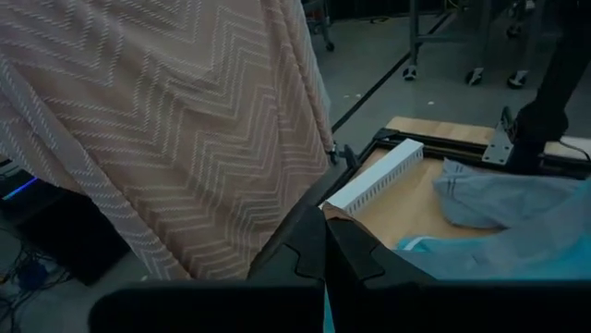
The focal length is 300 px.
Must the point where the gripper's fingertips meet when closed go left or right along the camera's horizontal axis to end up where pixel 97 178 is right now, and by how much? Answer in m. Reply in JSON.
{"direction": "left", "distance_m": 0.604}

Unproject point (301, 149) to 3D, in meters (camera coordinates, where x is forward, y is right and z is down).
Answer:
(1.640, 0.022, -0.108)

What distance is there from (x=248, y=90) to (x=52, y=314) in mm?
1707

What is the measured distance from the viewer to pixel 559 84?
1.699ft

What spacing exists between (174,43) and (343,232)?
3.672 ft

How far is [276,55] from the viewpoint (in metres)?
1.354

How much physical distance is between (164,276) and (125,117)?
603mm

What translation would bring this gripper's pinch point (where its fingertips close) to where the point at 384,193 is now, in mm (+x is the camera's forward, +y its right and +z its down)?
(641, 209, 43)

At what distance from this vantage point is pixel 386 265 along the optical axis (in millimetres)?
65

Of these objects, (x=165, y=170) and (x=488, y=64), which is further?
(x=488, y=64)

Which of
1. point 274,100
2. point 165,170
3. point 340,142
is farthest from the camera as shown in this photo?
point 340,142

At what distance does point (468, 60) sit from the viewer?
2.948m

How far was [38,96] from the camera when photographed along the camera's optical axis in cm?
75.5

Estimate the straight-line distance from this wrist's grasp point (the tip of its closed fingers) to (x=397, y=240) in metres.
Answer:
0.576

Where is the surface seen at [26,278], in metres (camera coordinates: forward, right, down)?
(1.951, -1.788, 0.722)

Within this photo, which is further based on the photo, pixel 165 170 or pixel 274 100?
pixel 274 100

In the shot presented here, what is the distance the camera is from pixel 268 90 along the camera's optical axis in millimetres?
1347

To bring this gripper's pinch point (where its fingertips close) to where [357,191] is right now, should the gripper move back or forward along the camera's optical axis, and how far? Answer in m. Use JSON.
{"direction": "forward", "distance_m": 0.601}

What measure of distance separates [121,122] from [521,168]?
1086mm

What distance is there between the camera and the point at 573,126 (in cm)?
188.3

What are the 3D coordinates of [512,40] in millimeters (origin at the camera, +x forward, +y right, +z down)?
(2964, 2161, -1291)

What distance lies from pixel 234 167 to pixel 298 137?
0.449 m

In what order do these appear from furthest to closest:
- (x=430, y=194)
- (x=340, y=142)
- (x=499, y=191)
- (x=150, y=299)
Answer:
1. (x=340, y=142)
2. (x=430, y=194)
3. (x=499, y=191)
4. (x=150, y=299)

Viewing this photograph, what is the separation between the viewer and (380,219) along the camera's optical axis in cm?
68.6

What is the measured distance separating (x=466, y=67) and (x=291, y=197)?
233.2cm

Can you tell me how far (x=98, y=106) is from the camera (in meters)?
0.867

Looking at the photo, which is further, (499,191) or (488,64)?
(488,64)
